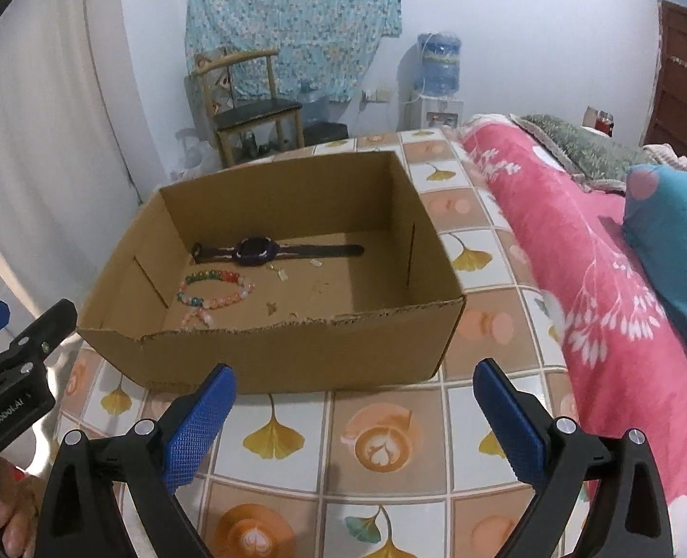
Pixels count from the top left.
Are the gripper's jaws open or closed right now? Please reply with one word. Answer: Open
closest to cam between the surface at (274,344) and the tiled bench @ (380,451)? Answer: the surface at (274,344)
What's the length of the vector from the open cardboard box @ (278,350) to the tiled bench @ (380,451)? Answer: 11.4 cm
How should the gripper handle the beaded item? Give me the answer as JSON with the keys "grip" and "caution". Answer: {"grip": "pinch a section of the beads gently and lift slowly", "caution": "avoid pulling hard, as the string could snap and scatter the beads"}
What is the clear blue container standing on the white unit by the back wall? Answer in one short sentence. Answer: It is a large water bottle on a dispenser.
